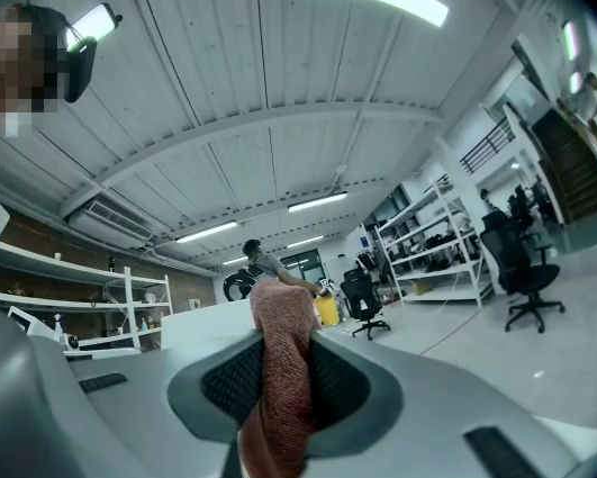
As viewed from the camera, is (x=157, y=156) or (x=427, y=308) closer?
(x=157, y=156)

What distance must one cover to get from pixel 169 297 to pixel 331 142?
12.937 feet

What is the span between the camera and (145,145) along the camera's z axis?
133.2 cm

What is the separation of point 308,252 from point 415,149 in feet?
12.751

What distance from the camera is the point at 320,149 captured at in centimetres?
242.3

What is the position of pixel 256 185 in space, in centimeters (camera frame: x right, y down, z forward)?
(-70.3, -93.1, 278.4)

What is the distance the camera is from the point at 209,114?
1390 mm

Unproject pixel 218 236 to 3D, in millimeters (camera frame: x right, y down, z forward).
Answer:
(-2045, -71, 4070)

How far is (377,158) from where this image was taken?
2.953 meters

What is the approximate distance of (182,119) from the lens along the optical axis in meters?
1.315

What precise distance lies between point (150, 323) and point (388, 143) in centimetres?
518.7

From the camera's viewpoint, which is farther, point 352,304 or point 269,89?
point 352,304

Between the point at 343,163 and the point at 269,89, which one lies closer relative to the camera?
the point at 269,89

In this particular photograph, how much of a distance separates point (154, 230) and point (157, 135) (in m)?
2.239

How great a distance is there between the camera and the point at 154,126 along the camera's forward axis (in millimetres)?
1215

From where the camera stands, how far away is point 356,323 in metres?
3.267

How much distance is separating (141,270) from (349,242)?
6.014 m

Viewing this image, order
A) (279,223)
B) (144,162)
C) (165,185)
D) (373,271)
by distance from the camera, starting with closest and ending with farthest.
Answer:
1. (144,162)
2. (165,185)
3. (279,223)
4. (373,271)

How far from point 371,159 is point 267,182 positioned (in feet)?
6.585

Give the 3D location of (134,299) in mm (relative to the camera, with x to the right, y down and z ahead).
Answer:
(-3204, 1167, 2347)

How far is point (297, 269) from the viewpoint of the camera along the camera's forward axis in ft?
16.941

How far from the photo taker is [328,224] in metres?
5.161

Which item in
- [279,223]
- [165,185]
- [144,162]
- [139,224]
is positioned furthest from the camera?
[279,223]
